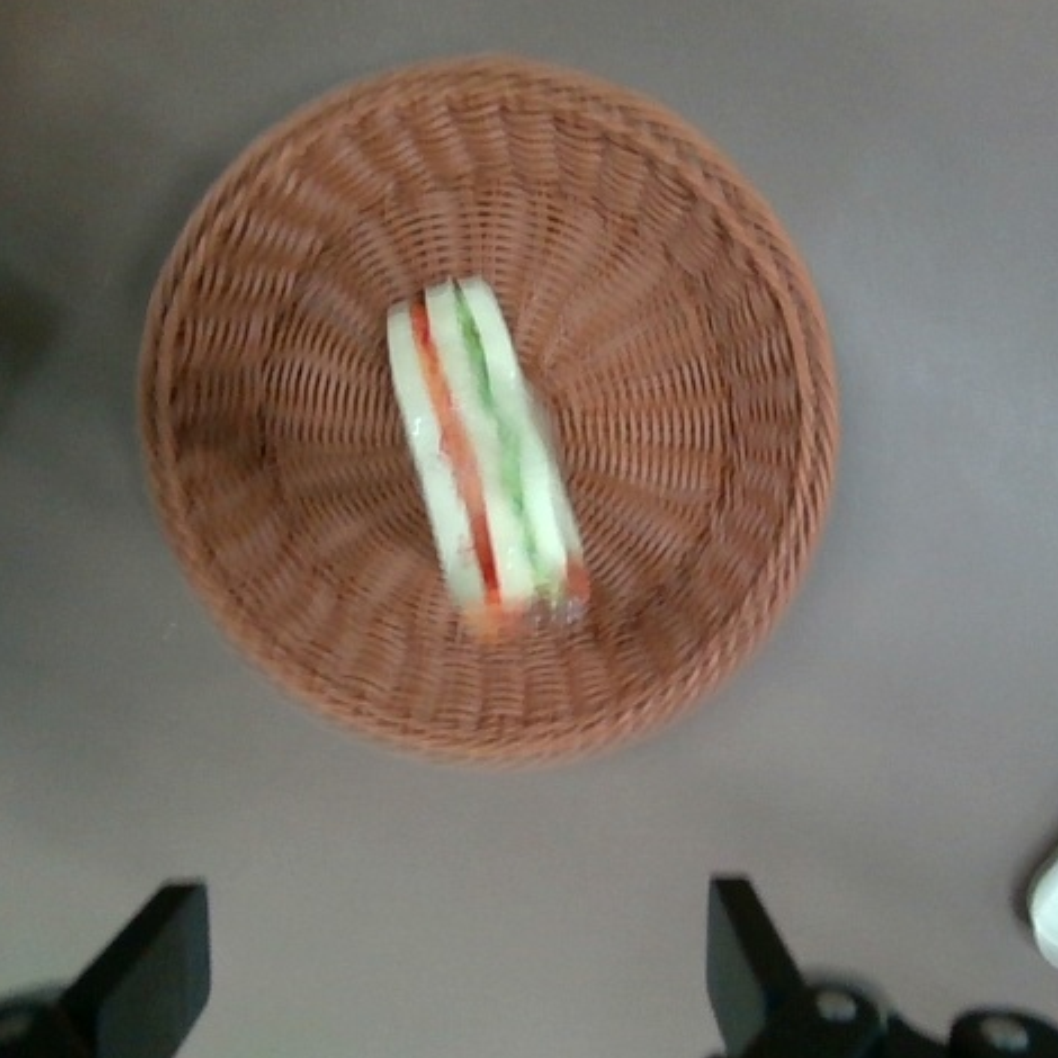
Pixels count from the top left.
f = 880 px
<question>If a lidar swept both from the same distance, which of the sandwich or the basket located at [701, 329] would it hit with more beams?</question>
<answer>the basket</answer>
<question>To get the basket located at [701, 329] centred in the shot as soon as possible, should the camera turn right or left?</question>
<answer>right</answer>
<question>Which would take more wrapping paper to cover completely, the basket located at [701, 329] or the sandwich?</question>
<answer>the basket</answer>
